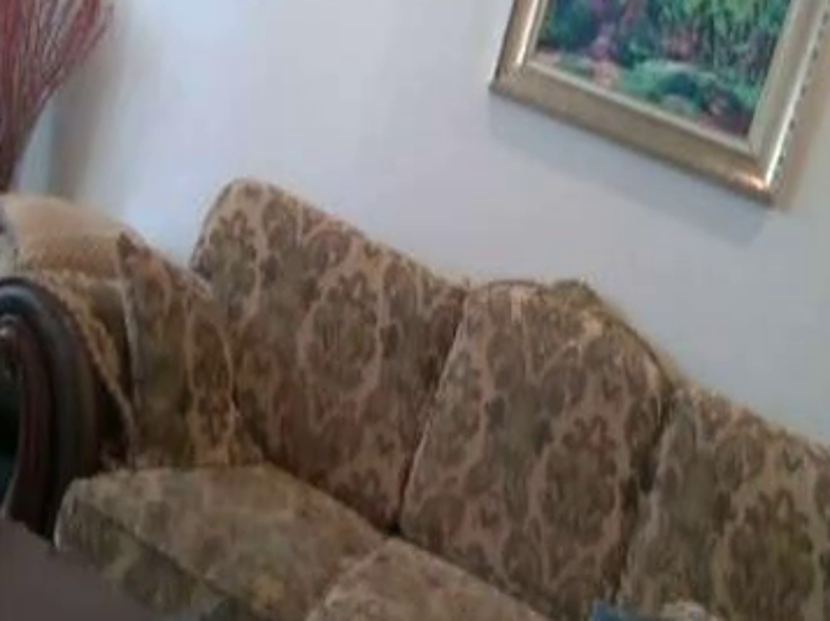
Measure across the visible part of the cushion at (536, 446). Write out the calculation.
Real size: about 53.4 cm
Opposite edges: (430, 412), (642, 480)
Apparent size = sqrt((642 - 430)^2 + (480 - 412)^2) = 223 px
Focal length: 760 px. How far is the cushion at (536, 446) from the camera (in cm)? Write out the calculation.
Distance from the camera = focal length * real size / apparent size = 760 * 53.4 / 223 = 182.0 cm
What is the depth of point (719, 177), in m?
2.043
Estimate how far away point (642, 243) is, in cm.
211.2
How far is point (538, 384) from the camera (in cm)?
189.3
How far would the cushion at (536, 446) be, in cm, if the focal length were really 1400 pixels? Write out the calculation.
Distance from the camera = focal length * real size / apparent size = 1400 * 53.4 / 223 = 335.2 cm
